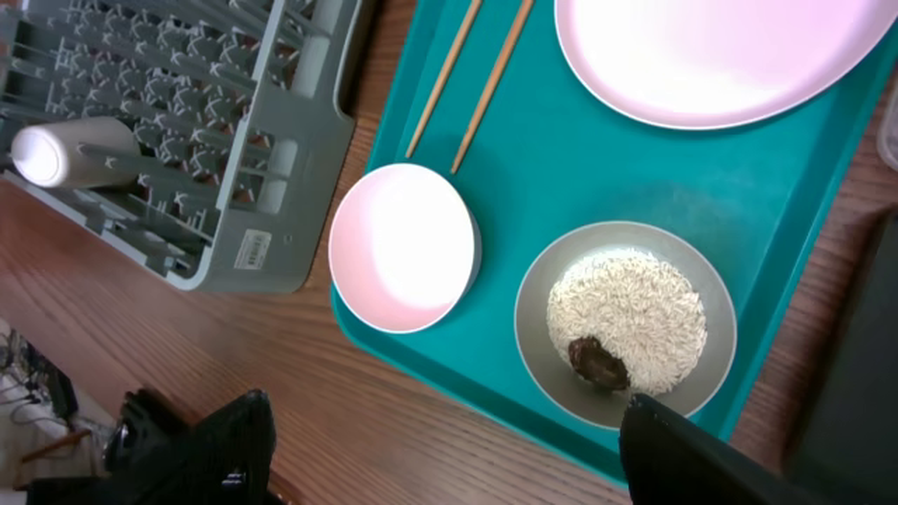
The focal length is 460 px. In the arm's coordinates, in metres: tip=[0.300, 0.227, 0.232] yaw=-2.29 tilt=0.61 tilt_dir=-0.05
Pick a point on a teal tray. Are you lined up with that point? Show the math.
Teal tray: pixel (568, 167)
Where the gripper would land, going straight down: (582, 317)
Offset right in the picture ≈ -0.010 m
Offset up in the picture ≈ 0.103 m
Picture right, in the arm's axes = (cos(yaw), sin(yaw)) = (cos(-2.29), sin(-2.29)) = (-0.659, -0.752)
Picture up, in the arm's axes = (-sin(yaw), cos(yaw)) = (0.752, -0.659)
Move = offset right × picture right + offset up × picture up = -0.010 × (-0.659, -0.752) + 0.103 × (0.752, -0.659) = (0.084, -0.060) m
Goal = tip + move = (0.300, 0.227) + (0.084, -0.060) = (0.384, 0.167) m
Length of the move = √(0.084² + (-0.060)²) = 0.103 m
Lined up (within 0.02 m)? 0.103 ≥ 0.02, so no
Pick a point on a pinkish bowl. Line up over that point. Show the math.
Pinkish bowl: pixel (403, 251)
Where the gripper would land, going straight down: (582, 317)
Offset right in the picture ≈ -0.138 m
Offset up in the picture ≈ 0.045 m
Picture right, in the arm's axes = (cos(yaw), sin(yaw)) = (cos(-2.29), sin(-2.29)) = (-0.659, -0.752)
Picture up, in the arm's axes = (-sin(yaw), cos(yaw)) = (0.752, -0.659)
Move = offset right × picture right + offset up × picture up = -0.138 × (-0.659, -0.752) + 0.045 × (0.752, -0.659) = (0.125, 0.074) m
Goal = tip + move = (0.300, 0.227) + (0.125, 0.074) = (0.425, 0.301) m
Length of the move = √(0.125² + 0.074²) = 0.145 m
Lined up already (within 0.02 m)? 0.145 ≥ 0.02, so no
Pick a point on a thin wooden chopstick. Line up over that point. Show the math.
Thin wooden chopstick: pixel (500, 65)
Where the gripper would land, going straight down: (582, 317)
Offset right in the picture ≈ -0.059 m
Offset up in the picture ≈ 0.184 m
Picture right, in the arm's axes = (cos(yaw), sin(yaw)) = (cos(-2.29), sin(-2.29)) = (-0.659, -0.752)
Picture up, in the arm's axes = (-sin(yaw), cos(yaw)) = (0.752, -0.659)
Move = offset right × picture right + offset up × picture up = -0.059 × (-0.659, -0.752) + 0.184 × (0.752, -0.659) = (0.177, -0.077) m
Goal = tip + move = (0.300, 0.227) + (0.177, -0.077) = (0.477, 0.150) m
Length of the move = √(0.177² + (-0.077)²) = 0.193 m
Lined up already (within 0.02 m)? 0.193 ≥ 0.02, so no
